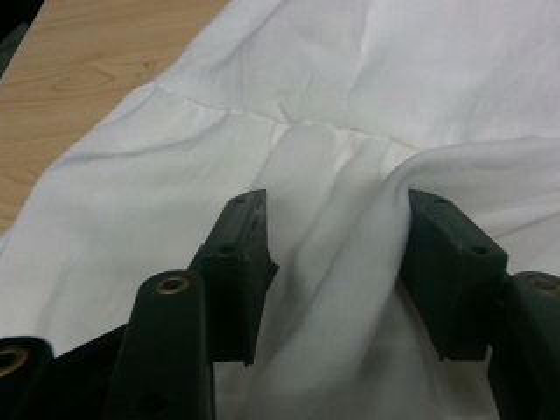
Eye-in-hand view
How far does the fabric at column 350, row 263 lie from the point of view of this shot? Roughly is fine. Roughly 9 cm.
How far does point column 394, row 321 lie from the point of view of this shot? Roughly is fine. Roughly 9 cm.
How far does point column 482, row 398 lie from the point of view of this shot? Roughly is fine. Roughly 8 cm.
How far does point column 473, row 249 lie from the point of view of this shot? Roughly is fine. Roughly 7 cm.
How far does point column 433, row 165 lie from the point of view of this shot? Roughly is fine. Roughly 10 cm.
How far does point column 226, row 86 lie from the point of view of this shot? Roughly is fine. Roughly 15 cm.
